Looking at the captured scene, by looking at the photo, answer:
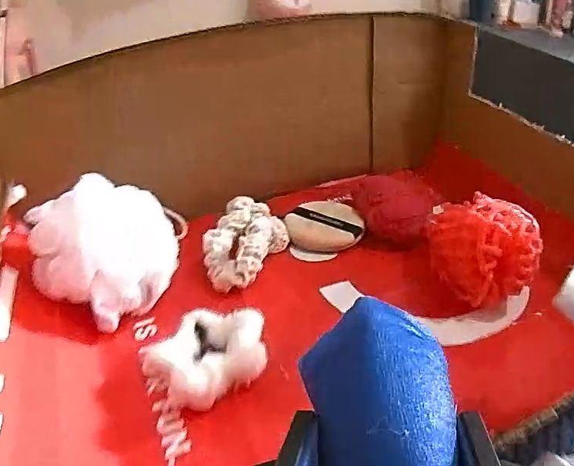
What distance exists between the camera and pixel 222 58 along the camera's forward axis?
0.993 ft

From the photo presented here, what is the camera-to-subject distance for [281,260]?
0.302 metres

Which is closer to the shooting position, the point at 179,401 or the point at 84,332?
the point at 179,401

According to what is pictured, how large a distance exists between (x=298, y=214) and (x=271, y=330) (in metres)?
0.103

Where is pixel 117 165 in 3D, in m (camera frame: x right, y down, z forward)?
(-0.118, -0.048, 0.312)

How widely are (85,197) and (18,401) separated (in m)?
0.111

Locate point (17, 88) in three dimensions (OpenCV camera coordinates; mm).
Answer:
(-176, -97, 260)

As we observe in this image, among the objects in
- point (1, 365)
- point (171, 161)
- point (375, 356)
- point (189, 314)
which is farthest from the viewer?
point (171, 161)

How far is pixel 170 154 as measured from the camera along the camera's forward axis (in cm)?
32.4

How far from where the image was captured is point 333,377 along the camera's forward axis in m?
0.110

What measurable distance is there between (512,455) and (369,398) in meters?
0.119

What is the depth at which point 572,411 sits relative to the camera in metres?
0.186

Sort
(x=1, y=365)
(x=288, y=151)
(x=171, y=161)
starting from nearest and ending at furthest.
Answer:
(x=1, y=365)
(x=171, y=161)
(x=288, y=151)

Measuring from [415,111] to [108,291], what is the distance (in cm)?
27.1

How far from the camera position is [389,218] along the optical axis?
0.300 metres

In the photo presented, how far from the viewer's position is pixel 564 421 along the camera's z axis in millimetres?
181

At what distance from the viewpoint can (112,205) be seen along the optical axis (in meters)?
0.256

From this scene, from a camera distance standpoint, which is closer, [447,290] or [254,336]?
[254,336]

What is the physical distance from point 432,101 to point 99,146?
260 millimetres

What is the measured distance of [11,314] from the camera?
0.233m

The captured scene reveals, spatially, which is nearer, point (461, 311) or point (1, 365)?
point (1, 365)

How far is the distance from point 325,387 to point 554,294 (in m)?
0.210

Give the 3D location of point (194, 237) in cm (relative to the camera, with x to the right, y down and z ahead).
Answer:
(-6.6, 0.2, 33.2)
